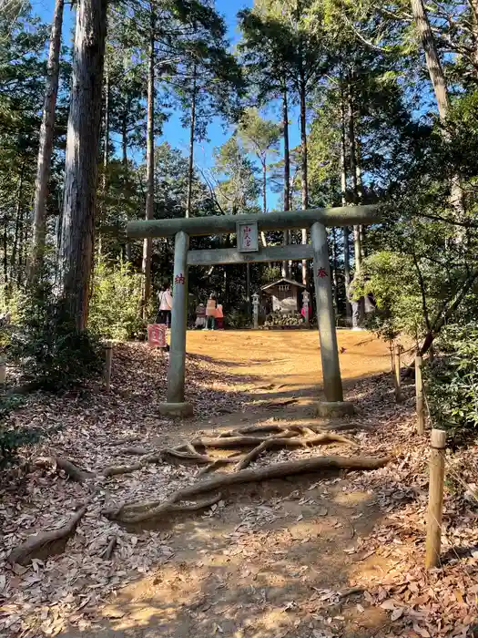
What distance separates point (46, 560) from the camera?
10.4 ft

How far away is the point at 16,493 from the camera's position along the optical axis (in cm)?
375

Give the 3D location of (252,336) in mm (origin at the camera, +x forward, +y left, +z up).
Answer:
(16484, -512, -666)

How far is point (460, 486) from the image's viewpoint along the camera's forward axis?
3.33 meters

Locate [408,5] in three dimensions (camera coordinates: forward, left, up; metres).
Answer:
(10.70, -4.12, 7.63)

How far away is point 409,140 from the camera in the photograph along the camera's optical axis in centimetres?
532

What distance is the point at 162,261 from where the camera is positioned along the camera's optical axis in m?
30.4

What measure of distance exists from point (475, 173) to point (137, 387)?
6.18 meters

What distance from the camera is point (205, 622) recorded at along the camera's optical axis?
8.63ft

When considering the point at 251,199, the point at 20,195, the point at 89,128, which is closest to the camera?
the point at 89,128

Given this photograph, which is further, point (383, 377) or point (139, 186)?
point (139, 186)

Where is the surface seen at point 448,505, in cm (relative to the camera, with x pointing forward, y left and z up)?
(330, -157, -140)

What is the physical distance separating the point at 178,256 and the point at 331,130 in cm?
1940

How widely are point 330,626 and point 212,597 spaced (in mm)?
788

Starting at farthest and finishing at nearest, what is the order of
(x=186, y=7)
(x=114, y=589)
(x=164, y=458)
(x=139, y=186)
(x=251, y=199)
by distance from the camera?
(x=251, y=199) > (x=139, y=186) > (x=186, y=7) > (x=164, y=458) > (x=114, y=589)

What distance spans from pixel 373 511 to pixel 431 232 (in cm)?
293

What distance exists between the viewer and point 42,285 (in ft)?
21.5

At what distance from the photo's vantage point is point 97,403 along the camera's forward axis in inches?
258

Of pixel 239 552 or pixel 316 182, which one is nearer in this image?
pixel 239 552

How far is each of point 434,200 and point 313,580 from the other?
3.46 meters

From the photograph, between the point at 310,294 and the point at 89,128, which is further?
the point at 310,294

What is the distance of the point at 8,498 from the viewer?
368 centimetres

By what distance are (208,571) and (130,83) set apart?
72.9 feet
